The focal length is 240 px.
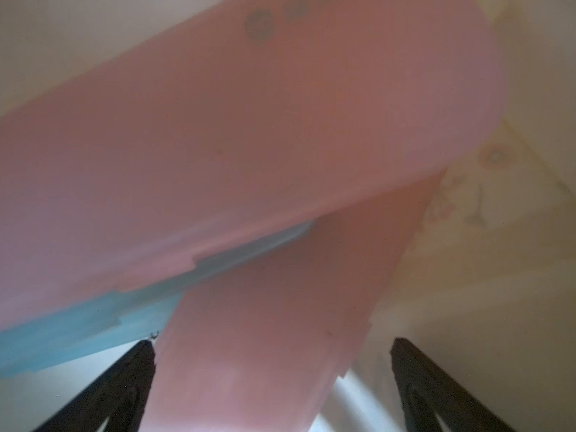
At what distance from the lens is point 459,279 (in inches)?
5.43

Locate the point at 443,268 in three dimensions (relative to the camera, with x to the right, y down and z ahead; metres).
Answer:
(0.086, 0.027, 0.140)

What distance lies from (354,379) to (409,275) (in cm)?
6.1

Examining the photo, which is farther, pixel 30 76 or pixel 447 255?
pixel 30 76

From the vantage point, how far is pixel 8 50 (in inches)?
8.45

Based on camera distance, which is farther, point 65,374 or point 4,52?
point 4,52

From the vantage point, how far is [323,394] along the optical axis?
0.446ft

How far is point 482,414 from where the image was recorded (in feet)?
0.210

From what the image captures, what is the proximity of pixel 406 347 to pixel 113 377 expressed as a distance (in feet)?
0.321

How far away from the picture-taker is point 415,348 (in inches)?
3.46

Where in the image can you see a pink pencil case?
(255, 374)

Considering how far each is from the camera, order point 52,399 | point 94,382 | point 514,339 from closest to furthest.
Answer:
1. point 94,382
2. point 514,339
3. point 52,399

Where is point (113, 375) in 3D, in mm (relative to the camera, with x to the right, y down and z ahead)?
(-54, 46, 71)

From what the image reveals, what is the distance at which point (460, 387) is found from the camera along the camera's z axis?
0.072m

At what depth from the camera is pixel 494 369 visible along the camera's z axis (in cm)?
12.9

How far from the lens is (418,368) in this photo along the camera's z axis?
0.082 metres

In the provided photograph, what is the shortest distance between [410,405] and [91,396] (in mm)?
100

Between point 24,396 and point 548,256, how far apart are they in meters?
0.330
